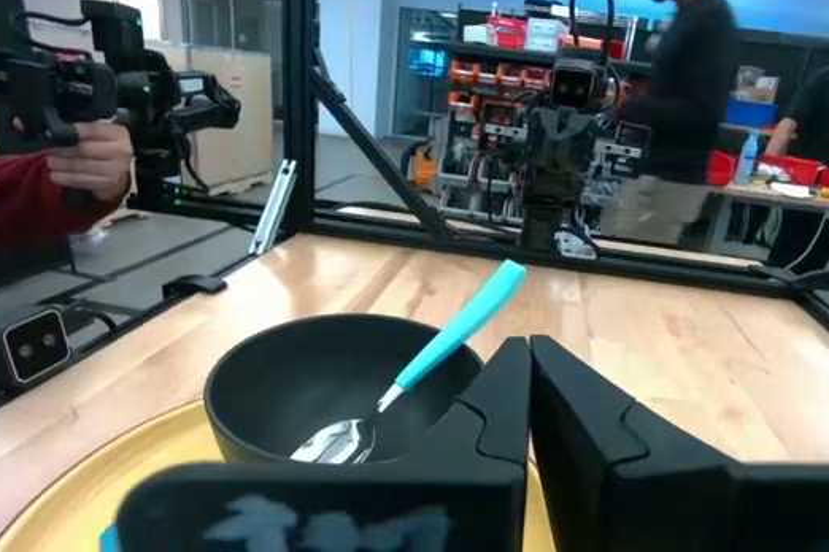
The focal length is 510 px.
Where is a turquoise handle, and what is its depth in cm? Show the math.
Pixel: (496, 292)
Edges: (404, 390), (520, 266)
Apparent size = √((520 - 404)² + (390 - 266)²) = 170 px
Physical size ≈ 10.6 cm
Distance = focal length · physical size / apparent size = 510 · 10.6 / 170 = 31.8 cm
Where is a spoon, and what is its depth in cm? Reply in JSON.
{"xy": [340, 443], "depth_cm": 29.3}
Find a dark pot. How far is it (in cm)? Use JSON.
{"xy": [302, 378], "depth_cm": 32.5}
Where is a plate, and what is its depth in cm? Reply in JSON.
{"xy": [62, 522], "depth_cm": 24.9}
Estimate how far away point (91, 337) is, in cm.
42.4
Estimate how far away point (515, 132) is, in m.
0.571
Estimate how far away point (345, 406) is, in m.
0.327
